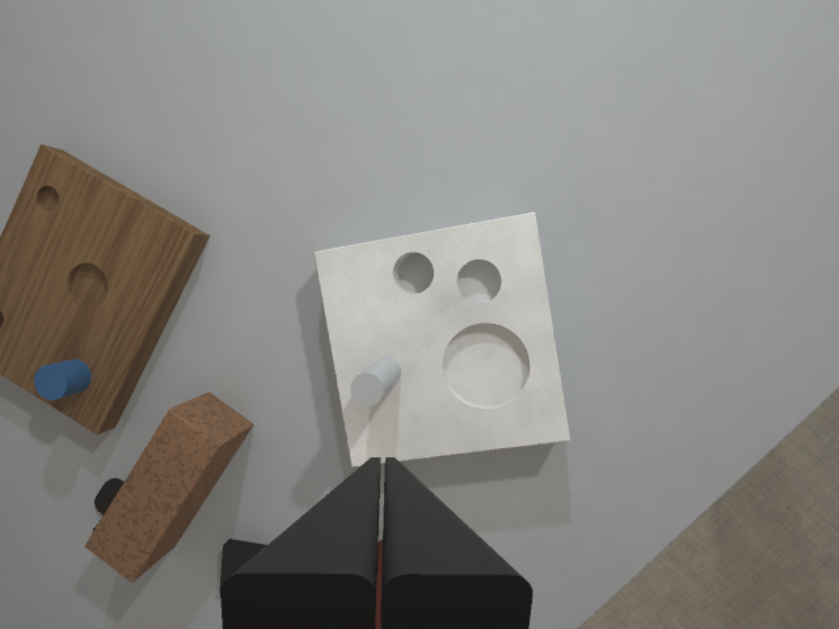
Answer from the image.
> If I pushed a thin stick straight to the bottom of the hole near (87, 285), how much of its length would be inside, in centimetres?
around 0.6 cm
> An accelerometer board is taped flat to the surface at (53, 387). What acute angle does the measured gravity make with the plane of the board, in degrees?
around 90 deg
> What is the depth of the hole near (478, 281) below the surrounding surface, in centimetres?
around 1.1 cm
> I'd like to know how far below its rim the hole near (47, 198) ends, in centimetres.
around 0.5 cm
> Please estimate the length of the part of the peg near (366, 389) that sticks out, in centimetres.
around 4.7 cm
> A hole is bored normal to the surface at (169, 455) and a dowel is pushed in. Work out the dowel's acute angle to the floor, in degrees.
around 90 deg
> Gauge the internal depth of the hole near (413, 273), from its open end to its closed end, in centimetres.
around 1.7 cm
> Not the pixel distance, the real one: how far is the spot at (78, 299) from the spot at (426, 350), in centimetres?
around 21.2 cm
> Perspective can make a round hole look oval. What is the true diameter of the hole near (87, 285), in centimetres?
around 2.6 cm
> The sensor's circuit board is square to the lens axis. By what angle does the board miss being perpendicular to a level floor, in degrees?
around 81 deg
